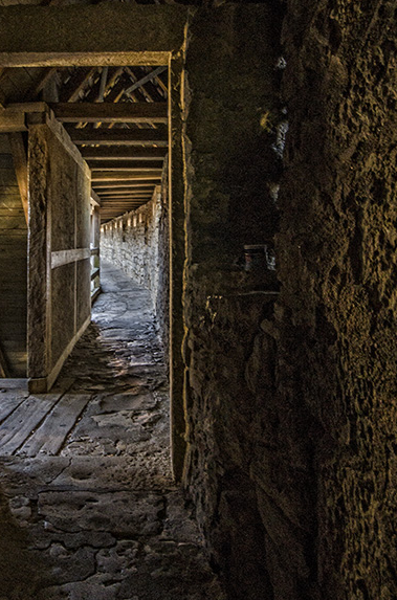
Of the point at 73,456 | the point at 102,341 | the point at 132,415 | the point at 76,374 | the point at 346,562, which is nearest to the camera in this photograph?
the point at 346,562

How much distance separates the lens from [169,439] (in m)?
3.14

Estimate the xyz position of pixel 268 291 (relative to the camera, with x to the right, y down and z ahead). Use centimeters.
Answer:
(27, -5, 171)

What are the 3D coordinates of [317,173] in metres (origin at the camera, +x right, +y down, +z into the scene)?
(0.34, -0.38, 1.22)

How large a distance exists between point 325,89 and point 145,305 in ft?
30.5

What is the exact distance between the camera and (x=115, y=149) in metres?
5.72

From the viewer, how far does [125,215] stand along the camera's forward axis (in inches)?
640

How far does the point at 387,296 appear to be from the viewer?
2.99ft

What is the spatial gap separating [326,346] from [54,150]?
4.18m

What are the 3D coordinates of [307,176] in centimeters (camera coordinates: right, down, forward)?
(33, -39, 129)

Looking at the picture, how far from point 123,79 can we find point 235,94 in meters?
5.46

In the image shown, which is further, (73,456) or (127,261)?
(127,261)

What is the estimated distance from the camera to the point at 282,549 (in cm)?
149

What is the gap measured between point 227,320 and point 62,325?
3.89 metres

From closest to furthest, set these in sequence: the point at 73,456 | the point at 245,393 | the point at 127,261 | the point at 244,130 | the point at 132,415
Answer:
the point at 245,393
the point at 244,130
the point at 73,456
the point at 132,415
the point at 127,261

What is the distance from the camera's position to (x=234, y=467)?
6.01 ft

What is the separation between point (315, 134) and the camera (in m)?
1.23

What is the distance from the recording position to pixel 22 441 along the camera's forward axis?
3027 millimetres

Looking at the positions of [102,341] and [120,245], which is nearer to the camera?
[102,341]

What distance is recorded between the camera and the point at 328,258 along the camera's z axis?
3.81 feet

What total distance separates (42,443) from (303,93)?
9.27ft

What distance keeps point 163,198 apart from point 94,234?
5.60 metres

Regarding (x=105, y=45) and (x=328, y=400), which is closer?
(x=328, y=400)
